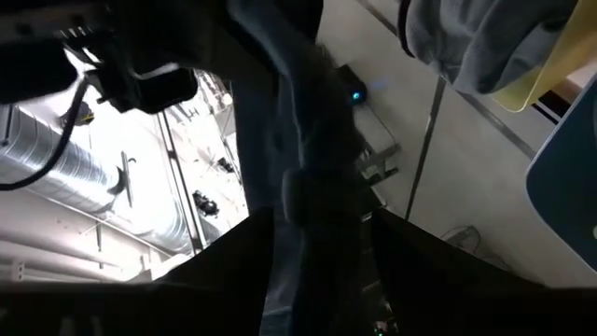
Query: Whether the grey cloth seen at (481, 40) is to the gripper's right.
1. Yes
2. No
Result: 1
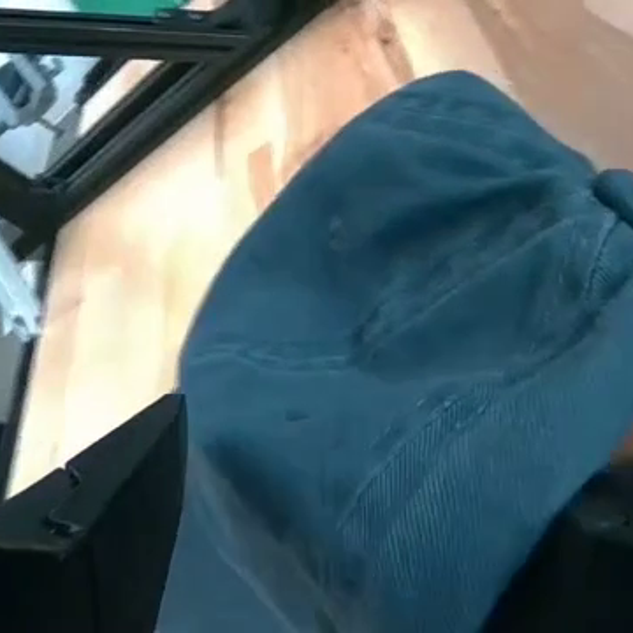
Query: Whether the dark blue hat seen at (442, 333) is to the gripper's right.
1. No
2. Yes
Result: 2
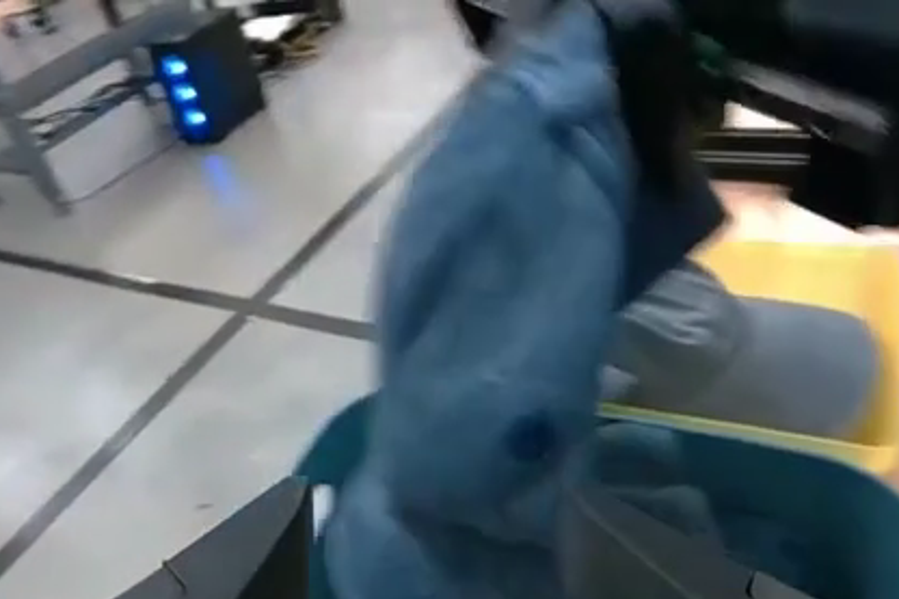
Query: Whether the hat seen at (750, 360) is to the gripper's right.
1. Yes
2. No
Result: 1
